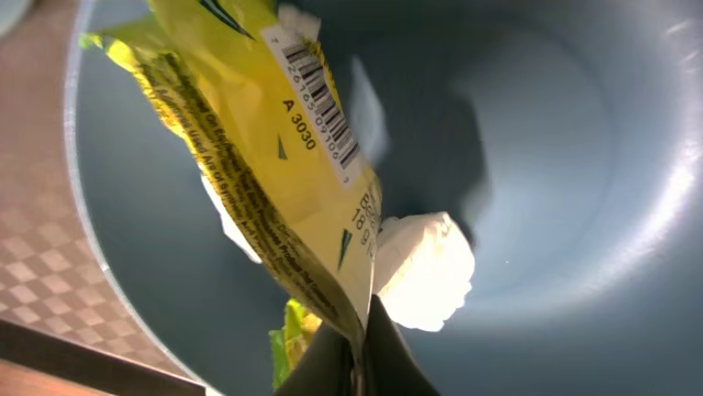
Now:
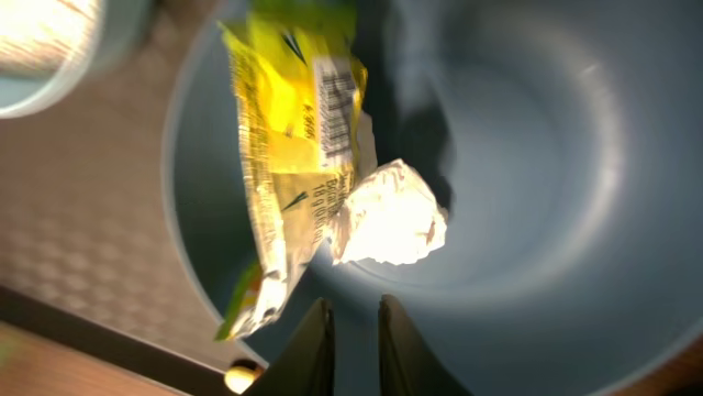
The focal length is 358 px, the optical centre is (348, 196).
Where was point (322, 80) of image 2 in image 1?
[285, 57]
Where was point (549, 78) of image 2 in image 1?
[615, 42]
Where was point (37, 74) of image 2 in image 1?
out of view
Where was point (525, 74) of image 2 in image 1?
[581, 36]
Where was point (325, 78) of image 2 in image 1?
[287, 52]
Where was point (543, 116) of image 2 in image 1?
[598, 94]
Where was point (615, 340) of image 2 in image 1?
[677, 381]
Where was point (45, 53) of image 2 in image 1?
out of view
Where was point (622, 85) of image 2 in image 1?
out of view
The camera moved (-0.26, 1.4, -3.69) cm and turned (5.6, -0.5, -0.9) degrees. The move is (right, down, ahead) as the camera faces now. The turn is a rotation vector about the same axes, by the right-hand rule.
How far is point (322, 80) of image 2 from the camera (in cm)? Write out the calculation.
Same point in image 1: (285, 57)
Lens distortion: small
Corrected for the turn = (285, 57) rotated by (-5.6, 0.5, 0.9) degrees = (292, 95)
Shift in x = 292 - 322 = -30 px
Pixels from centre = 292 - 348 = -56 px
Depth = (focal length * move right - pixels from centre * move ahead) / shift = (358 * (-0.26) - (-56) * (-3.69)) / (-30) = (-93.08 - 206.64) / (-30) = -299.72 / (-30) = 10.0 cm
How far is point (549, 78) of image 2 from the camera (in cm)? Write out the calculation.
Same point in image 1: (615, 42)
Lens distortion: small
Corrected for the turn = (615, 42) rotated by (-5.6, 0.5, 0.9) degrees = (612, 85)
Shift in x = 612 - 549 = 63 px
Pixels from centre = 612 - 348 = 264 px
Depth = (focal length * move right - pixels from centre * move ahead) / shift = (358 * (-0.26) - 264 * (-3.69)) / 63 = (-93.08 - (-974.16)) / 63 = 881.08 / 63 = 14.0 cm
